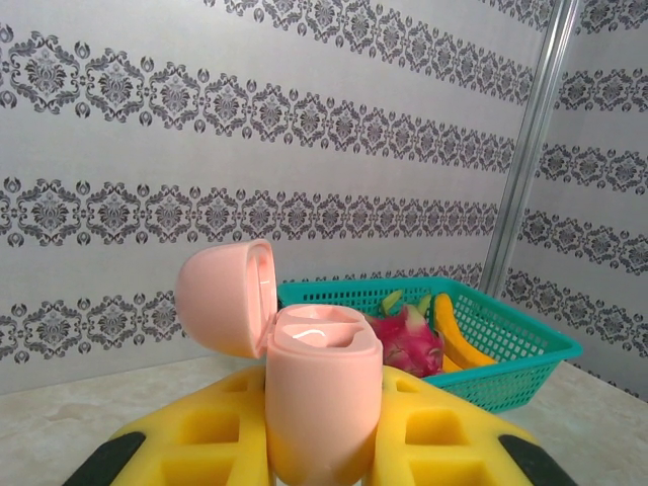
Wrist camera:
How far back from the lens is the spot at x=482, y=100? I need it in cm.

72.3 centimeters

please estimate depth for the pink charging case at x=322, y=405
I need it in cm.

6.2 centimeters

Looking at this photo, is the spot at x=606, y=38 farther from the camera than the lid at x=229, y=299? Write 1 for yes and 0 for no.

1

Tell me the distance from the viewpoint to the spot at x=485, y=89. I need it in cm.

71.9 centimeters

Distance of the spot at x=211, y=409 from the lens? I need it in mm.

71 millimeters

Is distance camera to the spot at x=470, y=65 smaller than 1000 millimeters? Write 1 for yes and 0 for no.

1

